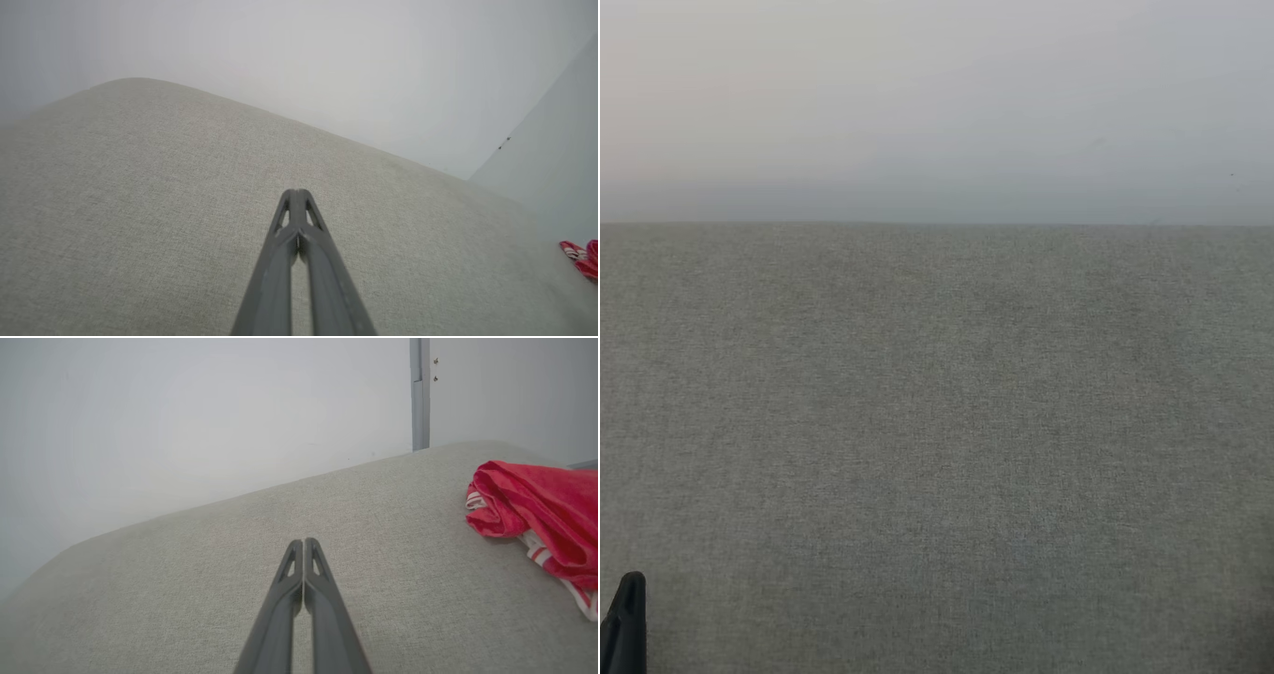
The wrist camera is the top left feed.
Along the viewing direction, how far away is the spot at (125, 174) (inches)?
roughly 9 in
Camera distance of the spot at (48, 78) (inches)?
roughly 24 in
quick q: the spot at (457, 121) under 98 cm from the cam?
yes
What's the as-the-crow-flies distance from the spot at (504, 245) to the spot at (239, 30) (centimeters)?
roughly 68 cm
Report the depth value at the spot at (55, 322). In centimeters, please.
roughly 13 cm
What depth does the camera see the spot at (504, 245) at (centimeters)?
roughly 34 cm
